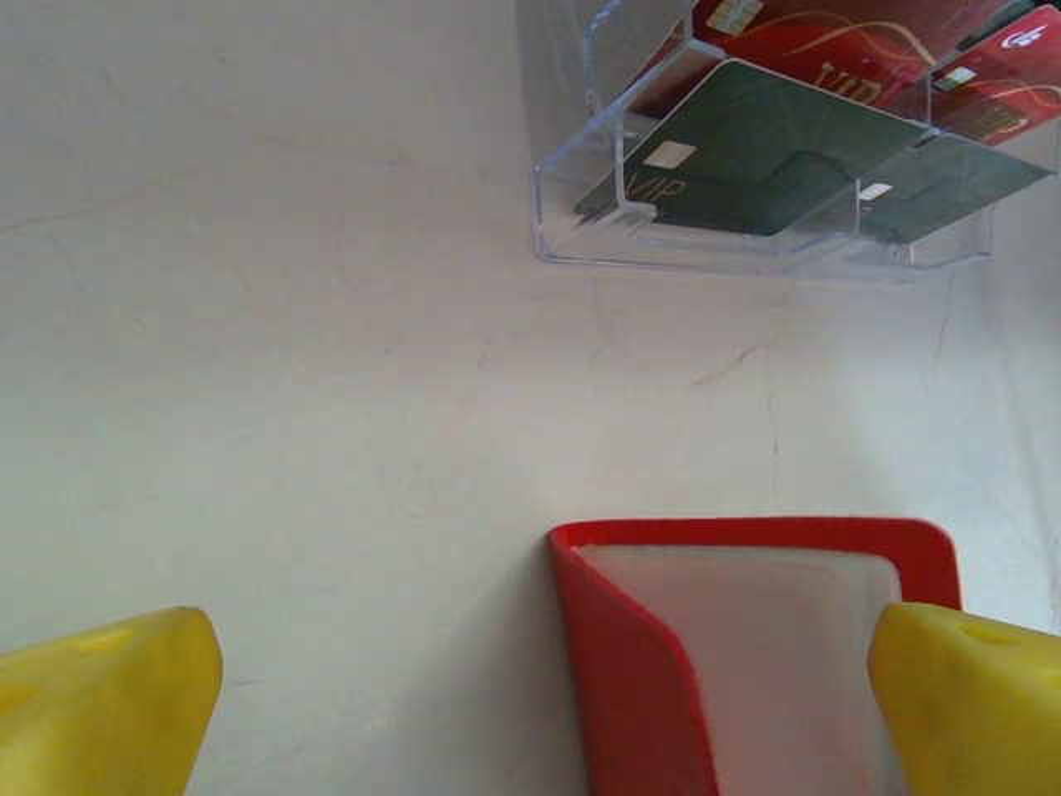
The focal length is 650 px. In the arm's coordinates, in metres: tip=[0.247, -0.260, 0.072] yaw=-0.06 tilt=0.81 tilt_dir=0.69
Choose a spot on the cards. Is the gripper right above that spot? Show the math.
Cards: pixel (755, 150)
Going straight down, the gripper lands at: (381, 576)
Offset right in the image ≈ 0.081 m
Offset up in the image ≈ 0.100 m
Image right, in the arm's axes = (cos(yaw), sin(yaw)) = (cos(-0.06), sin(-0.06)) = (0.998, -0.060)
Image up, in the arm's axes = (-sin(yaw), cos(yaw)) = (0.060, 0.998)
Move = offset right × image right + offset up × image up = 0.081 × (0.998, -0.060) + 0.100 × (0.060, 0.998) = (0.087, 0.095) m
New position = tip + move = (0.247, -0.260) + (0.087, 0.095) = (0.334, -0.165) m
Distance to move = √(0.087² + 0.095²) = 0.129 m
Lined up (within 0.02 m)? 0.129 ≥ 0.02, so no
